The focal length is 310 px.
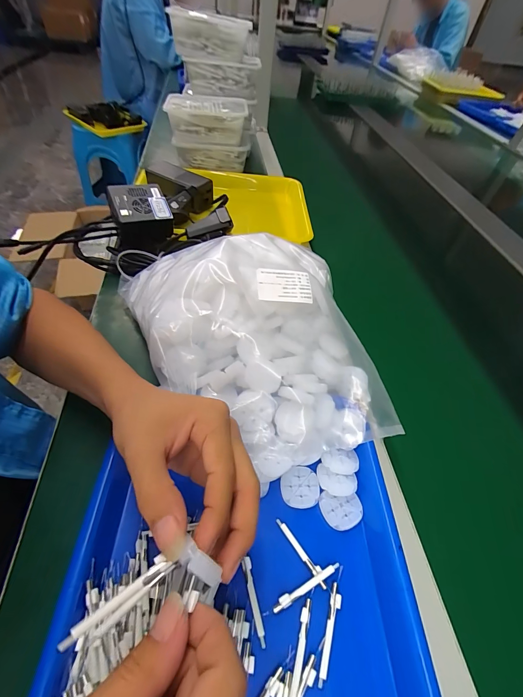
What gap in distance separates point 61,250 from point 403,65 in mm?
2042

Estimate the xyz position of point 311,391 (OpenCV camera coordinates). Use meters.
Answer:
(0.050, 0.042, 0.310)

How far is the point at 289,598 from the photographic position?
0.23m

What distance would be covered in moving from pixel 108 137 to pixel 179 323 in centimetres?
167.4

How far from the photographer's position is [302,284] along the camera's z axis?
0.34m

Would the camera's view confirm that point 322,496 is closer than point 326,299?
Yes

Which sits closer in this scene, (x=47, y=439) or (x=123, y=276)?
(x=47, y=439)

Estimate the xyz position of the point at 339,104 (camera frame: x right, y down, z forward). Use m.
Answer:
(0.313, -0.974, 1.246)

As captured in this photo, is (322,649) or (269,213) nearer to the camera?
(322,649)

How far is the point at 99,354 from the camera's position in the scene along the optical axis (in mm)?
280

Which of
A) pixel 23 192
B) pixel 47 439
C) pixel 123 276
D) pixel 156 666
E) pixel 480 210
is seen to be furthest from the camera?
pixel 23 192

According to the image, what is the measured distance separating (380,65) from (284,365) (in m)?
2.43

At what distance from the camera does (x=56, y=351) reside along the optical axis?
0.29 metres

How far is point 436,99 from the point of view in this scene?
1418mm

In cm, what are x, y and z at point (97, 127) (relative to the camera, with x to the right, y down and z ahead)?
(-76.7, -103.2, 146.1)

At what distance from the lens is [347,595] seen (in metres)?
0.24

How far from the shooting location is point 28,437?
273 mm

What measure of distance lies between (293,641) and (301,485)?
106 mm

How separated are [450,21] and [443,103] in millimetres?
712

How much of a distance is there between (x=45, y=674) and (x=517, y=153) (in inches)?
62.20

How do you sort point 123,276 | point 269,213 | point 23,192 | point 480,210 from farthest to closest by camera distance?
point 23,192
point 480,210
point 269,213
point 123,276

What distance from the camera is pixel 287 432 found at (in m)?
0.28

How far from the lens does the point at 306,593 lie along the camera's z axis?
23.9 cm
